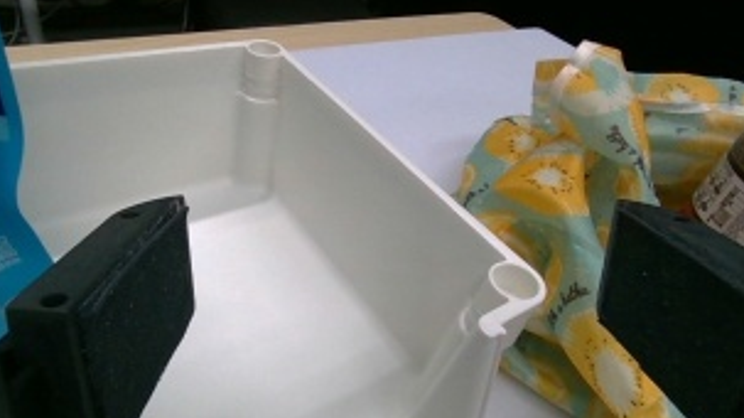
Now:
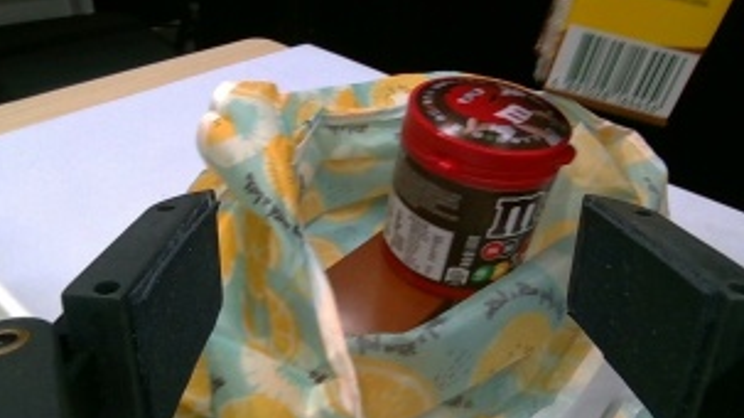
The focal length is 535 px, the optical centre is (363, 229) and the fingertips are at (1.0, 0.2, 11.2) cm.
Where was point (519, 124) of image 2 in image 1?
out of view
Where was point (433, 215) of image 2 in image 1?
out of view
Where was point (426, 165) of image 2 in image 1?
out of view
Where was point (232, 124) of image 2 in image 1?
[592, 79]
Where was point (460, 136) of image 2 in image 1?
out of view
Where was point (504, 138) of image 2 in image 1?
out of view
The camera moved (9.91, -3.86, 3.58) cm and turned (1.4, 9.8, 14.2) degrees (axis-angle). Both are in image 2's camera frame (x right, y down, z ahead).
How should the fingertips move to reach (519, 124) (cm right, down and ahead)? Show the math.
Match in image 1: out of view, so can't triangulate
Depth by eye ≈ 20.1 cm
Right of the camera = (x − centre x) × depth ÷ focal length = (519 − 363) × 20.1 ÷ 535 = 5.9 cm
Down from the camera = (y − centre y) × depth ÷ focal length = (124 − 229) × 20.1 ÷ 535 = -3.9 cm
From the fingertips = (right, down, depth) − fingertips = (5.9, -3.9, 20.1) − (1.0, 0.2, 11.2) = (4.9, -4.1, 8.9) cm
Between the fingers? no
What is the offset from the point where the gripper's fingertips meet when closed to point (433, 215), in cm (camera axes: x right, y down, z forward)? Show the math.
Match in image 1: out of view, so can't triangulate
Depth by eye ≈ 20.9 cm
Right of the camera = (x − centre x) × depth ÷ focal length = (433 − 363) × 20.9 ÷ 535 = 2.7 cm
Down from the camera = (y − centre y) × depth ÷ focal length = (215 − 229) × 20.9 ÷ 535 = -0.5 cm
From the fingertips = (right, down, depth) − fingertips = (2.7, -0.5, 20.9) − (1.0, 0.2, 11.2) = (1.7, -0.7, 9.7) cm
Between the fingers? no
